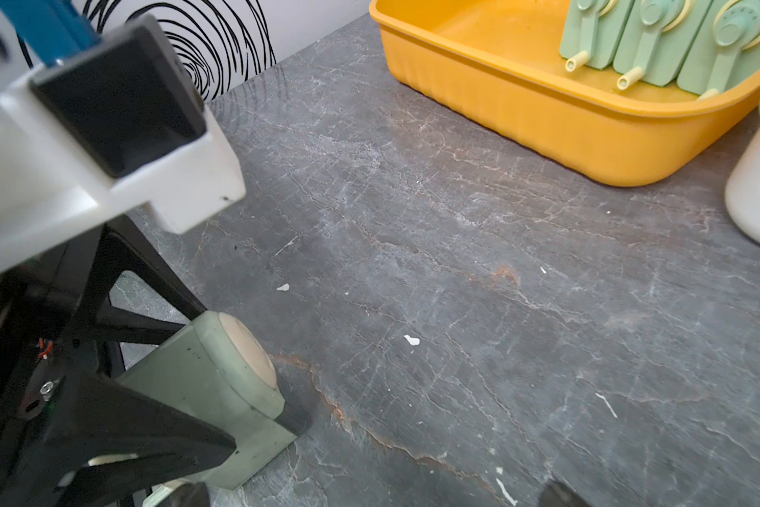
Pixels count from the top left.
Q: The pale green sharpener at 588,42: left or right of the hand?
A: Right, as far as I can tell.
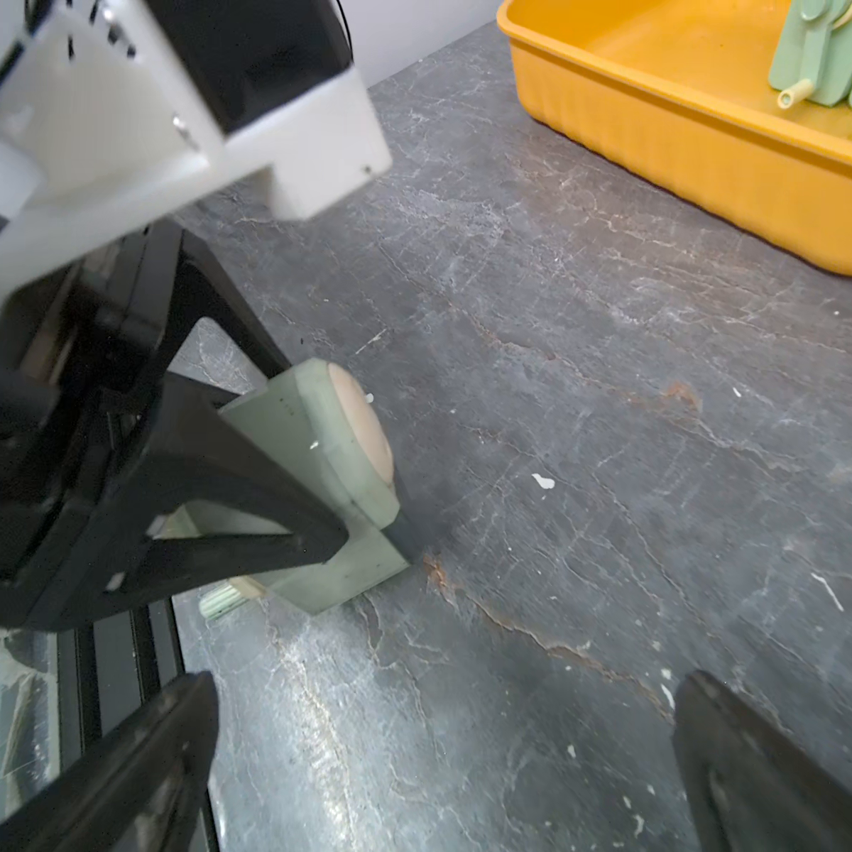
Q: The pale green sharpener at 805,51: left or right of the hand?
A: Right, as far as I can tell.
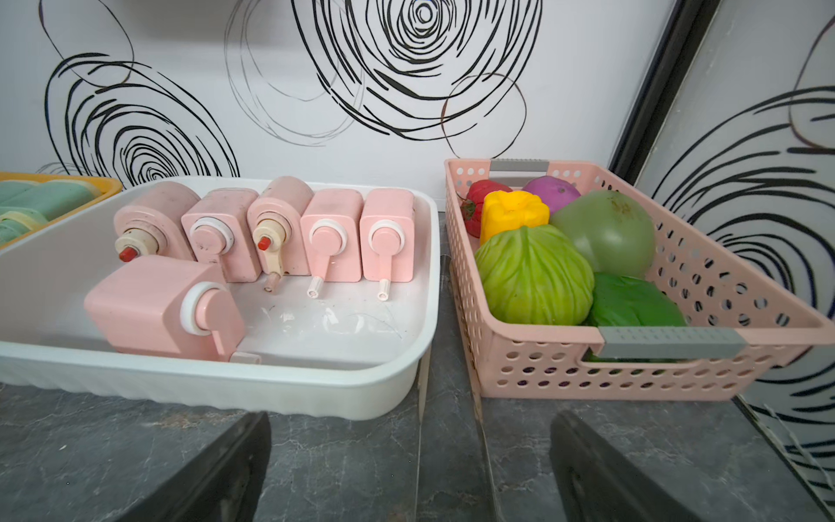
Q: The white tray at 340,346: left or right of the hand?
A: Left, as far as I can tell.
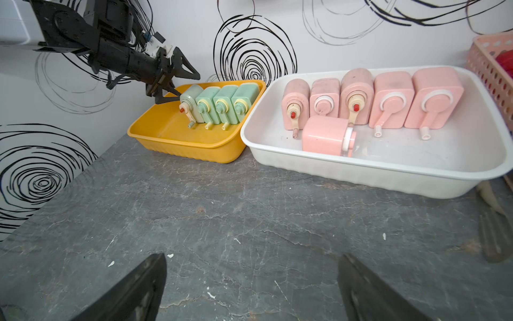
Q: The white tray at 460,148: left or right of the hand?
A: Right, as far as I can tell.
